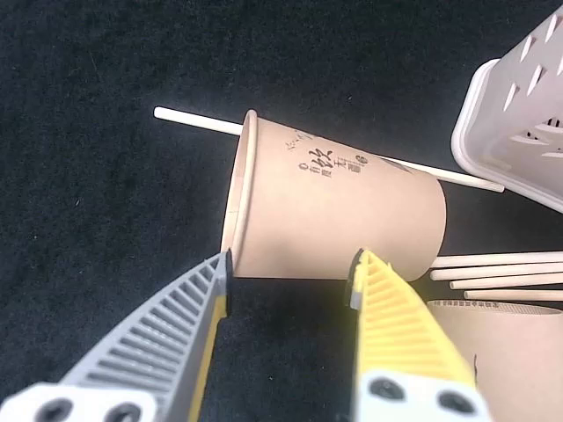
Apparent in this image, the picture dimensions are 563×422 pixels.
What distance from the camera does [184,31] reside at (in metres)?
0.237

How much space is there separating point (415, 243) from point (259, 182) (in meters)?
0.073

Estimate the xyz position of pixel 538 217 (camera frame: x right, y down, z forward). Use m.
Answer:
(0.147, 0.007, 0.221)

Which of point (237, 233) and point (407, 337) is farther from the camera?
point (237, 233)

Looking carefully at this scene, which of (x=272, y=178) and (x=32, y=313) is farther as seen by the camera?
(x=32, y=313)

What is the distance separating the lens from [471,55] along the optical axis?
0.781ft

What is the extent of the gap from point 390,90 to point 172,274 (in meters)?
0.161

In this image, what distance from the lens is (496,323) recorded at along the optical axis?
156 millimetres

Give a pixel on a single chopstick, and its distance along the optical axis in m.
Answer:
(189, 119), 0.225 m

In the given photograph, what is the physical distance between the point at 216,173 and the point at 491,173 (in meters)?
0.149

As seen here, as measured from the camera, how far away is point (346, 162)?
0.162 meters

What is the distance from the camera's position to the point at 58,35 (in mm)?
235

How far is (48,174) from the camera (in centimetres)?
22.0

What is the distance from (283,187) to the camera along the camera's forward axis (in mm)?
147

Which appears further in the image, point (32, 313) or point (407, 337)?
point (32, 313)

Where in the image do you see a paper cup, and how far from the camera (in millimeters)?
(334, 215), 153 millimeters

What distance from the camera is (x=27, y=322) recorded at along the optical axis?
20.6cm

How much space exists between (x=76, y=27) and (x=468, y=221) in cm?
25.0

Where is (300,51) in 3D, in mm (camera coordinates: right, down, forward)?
(17, -91, 237)
